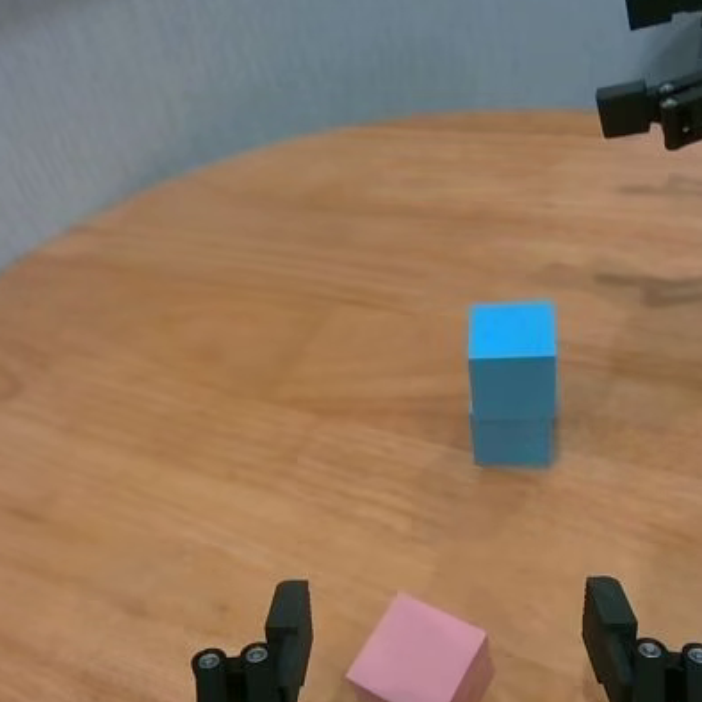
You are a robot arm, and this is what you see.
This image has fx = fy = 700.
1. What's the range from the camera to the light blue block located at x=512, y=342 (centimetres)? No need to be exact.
24cm
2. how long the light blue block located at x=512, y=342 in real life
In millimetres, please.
41mm
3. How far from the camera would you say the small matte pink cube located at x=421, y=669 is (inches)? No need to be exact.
8in
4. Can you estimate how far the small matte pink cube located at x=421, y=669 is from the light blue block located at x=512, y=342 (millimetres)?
109mm
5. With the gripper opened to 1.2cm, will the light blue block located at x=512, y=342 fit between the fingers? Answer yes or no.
no
